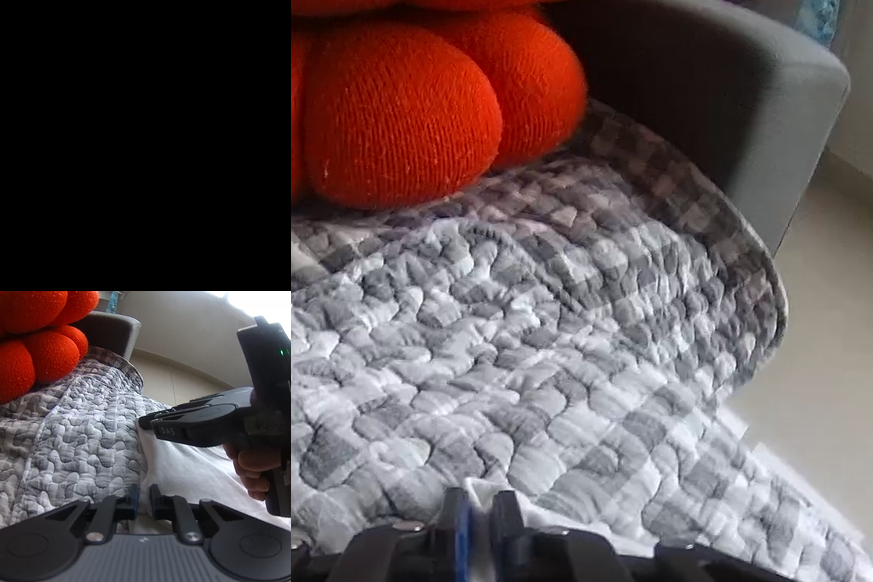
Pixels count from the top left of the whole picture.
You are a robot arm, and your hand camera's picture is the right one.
Of the two, the orange knotted cushion at pixel (354,43) and point (554,402), which one is farther back?
the orange knotted cushion at pixel (354,43)
Of point (534,364) and point (486,128), is the latter farther from the camera?
yes
What is the depth value of point (471,215)? No need to be exact.
310 millimetres
Estimate depth: point (690,67). No need to be exact.
384 millimetres
